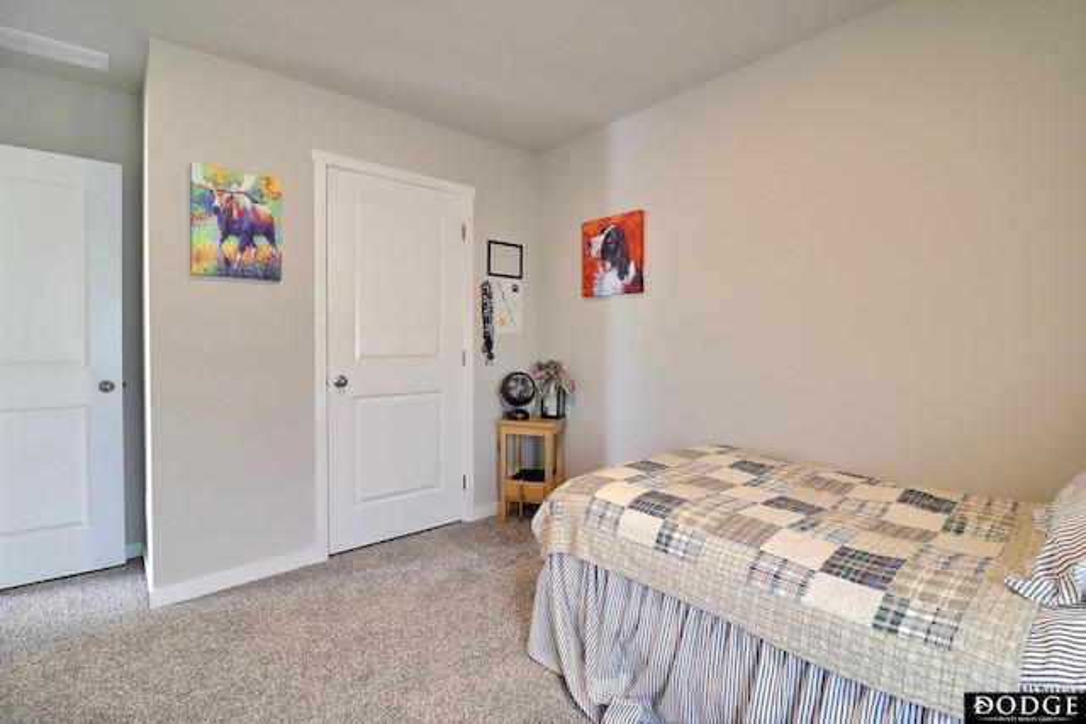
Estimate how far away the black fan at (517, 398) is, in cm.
326.2
